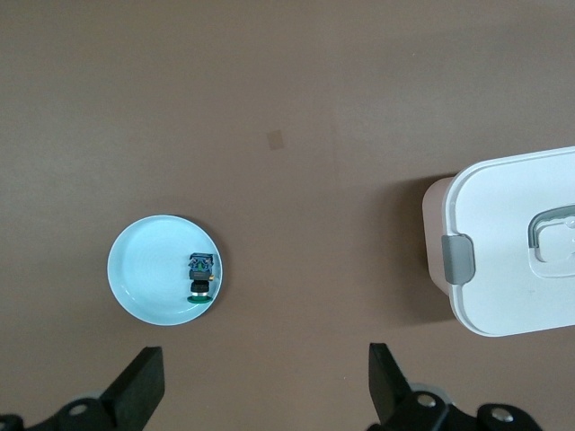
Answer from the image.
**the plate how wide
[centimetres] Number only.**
18.5

